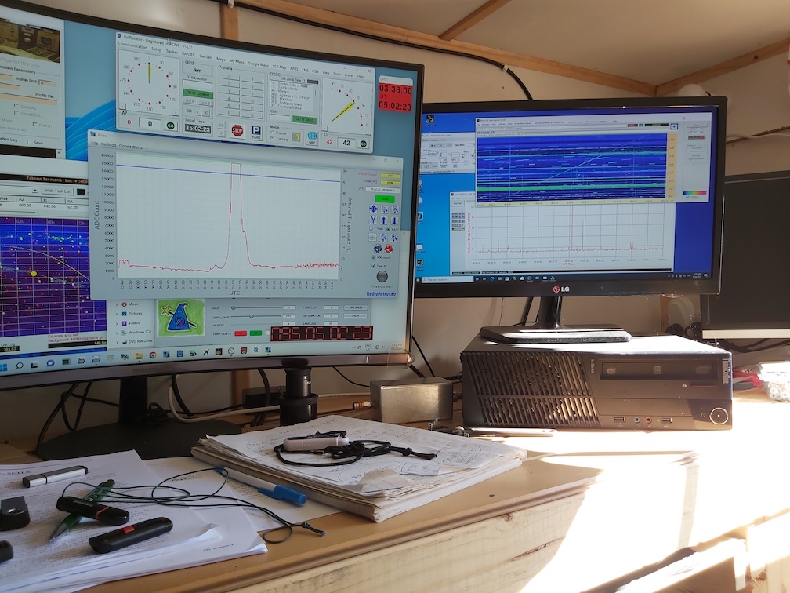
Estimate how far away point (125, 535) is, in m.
0.47
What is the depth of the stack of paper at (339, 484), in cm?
65.5
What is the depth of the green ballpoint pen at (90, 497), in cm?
55.2
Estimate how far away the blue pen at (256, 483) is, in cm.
60.2
